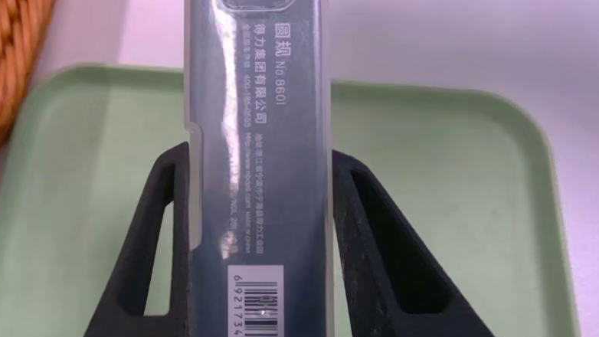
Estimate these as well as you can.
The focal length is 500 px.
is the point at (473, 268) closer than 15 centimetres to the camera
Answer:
no
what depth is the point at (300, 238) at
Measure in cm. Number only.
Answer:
15.0
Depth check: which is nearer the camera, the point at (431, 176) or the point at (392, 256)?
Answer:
point at (392, 256)
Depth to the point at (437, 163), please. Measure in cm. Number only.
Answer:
26.6
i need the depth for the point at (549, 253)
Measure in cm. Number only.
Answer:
25.4
